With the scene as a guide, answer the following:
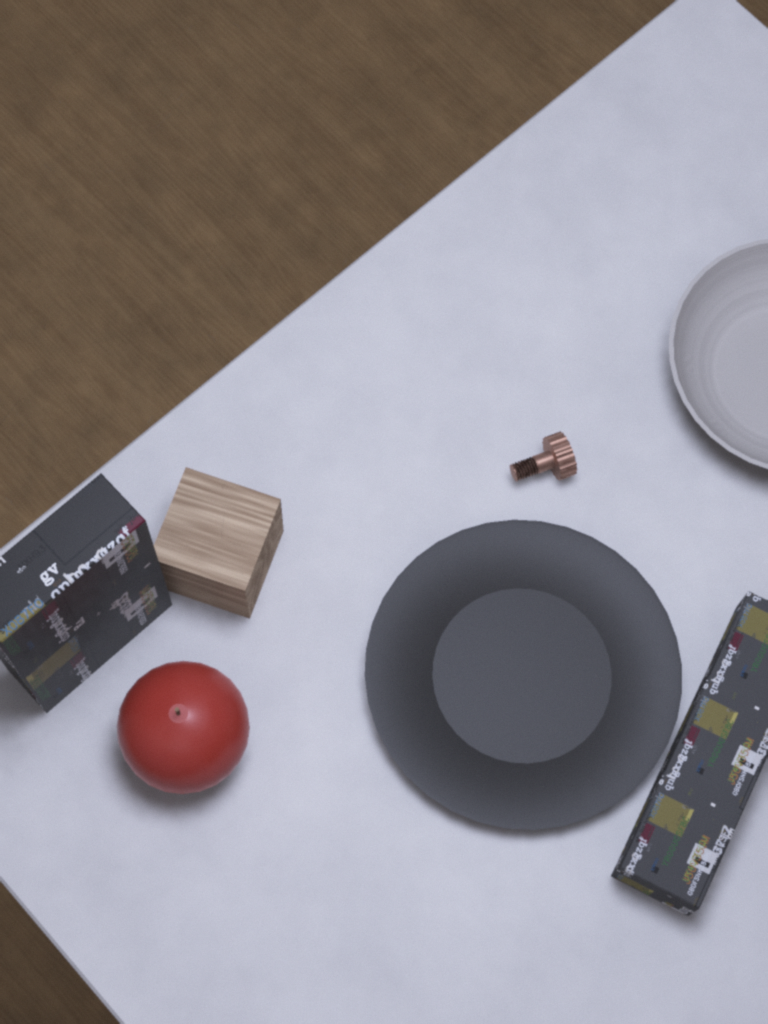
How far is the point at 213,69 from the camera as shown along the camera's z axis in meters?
2.14

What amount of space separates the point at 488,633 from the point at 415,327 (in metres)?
0.21

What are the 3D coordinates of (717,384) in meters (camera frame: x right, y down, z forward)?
(0.214, -0.082, 1.161)

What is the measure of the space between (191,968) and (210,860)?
0.06m

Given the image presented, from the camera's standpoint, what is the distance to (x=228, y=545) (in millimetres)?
1060

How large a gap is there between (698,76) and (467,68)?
0.94 m

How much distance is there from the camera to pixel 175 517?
1065 millimetres

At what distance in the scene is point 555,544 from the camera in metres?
1.11

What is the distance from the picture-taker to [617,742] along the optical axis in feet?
3.54

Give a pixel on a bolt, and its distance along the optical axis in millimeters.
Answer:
[549, 459], 1125 millimeters

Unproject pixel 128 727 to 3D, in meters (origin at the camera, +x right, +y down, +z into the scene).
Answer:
(-0.145, 0.122, 1.025)

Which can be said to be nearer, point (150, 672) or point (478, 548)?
point (150, 672)

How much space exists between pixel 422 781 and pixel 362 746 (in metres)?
0.04

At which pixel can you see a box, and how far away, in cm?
[77, 592], 96.2 cm

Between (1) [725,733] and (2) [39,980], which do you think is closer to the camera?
(1) [725,733]

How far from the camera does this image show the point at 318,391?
1158 mm

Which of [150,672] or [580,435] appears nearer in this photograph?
[150,672]

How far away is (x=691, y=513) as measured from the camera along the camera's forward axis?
1137mm

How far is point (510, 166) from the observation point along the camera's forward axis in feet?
3.98
